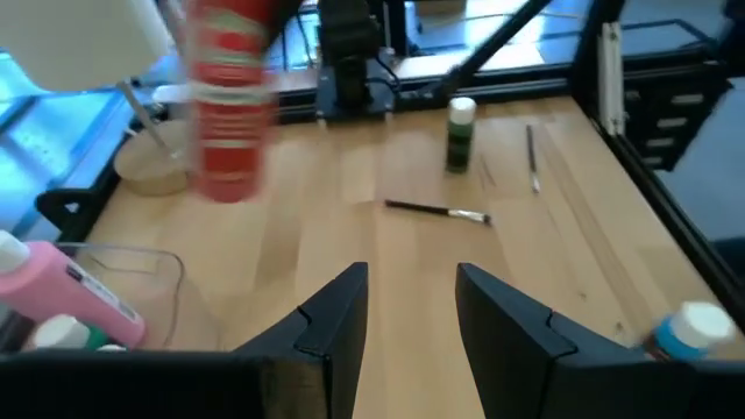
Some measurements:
In your own frame, how far and which ways do you need to move to touch the bottle at x=48, y=286? Left 26.4 cm, down 9.7 cm and forward 15.4 cm
What forward distance along the tool axis separates the fingertips from the thin dark-handled paintbrush at x=480, y=217? 32.9 cm
Please say if the thin dark-handled paintbrush at x=480, y=217 is on the left or right of the tool. Right
